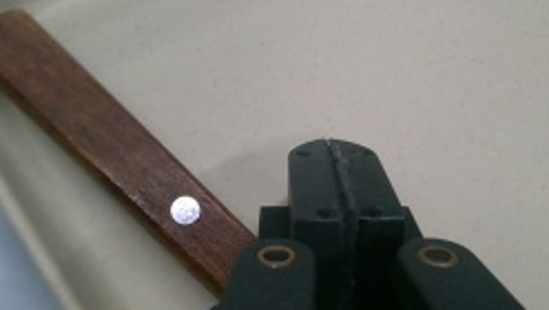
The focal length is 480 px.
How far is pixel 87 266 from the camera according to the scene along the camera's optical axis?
10.2cm

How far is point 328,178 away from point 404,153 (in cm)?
4.3

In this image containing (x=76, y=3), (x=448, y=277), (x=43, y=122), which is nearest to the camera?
(x=448, y=277)

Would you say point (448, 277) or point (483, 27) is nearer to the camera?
point (448, 277)

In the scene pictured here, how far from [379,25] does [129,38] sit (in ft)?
0.226

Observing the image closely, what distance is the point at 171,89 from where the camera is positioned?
0.121m

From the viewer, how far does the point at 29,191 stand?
104 mm

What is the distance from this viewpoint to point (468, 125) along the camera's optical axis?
0.427 ft

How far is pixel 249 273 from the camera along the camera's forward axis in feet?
0.226

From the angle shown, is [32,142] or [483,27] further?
[483,27]

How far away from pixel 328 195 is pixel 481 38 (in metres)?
0.089

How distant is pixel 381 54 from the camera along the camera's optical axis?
134mm

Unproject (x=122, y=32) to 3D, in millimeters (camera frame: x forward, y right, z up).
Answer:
(125, -39, 31)

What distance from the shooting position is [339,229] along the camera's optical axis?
0.077 m

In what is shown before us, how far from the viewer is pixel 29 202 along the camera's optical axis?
4.01 inches

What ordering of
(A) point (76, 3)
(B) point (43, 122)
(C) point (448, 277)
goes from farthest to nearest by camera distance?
(A) point (76, 3), (B) point (43, 122), (C) point (448, 277)

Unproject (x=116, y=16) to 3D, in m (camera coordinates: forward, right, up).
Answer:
(0.126, -0.041, 0.036)

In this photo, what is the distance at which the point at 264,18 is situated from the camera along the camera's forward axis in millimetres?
133

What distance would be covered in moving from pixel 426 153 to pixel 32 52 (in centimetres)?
9.7

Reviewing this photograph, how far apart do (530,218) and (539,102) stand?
36 mm

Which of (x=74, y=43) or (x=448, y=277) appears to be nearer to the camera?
(x=448, y=277)

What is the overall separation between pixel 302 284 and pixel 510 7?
0.125 meters

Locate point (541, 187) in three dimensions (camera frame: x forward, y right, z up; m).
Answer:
(0.126, 0.071, -0.009)
